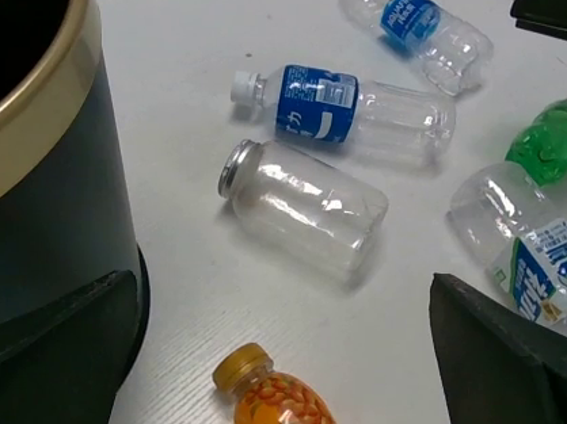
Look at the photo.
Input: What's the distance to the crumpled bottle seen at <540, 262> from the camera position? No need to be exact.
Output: 410 millimetres
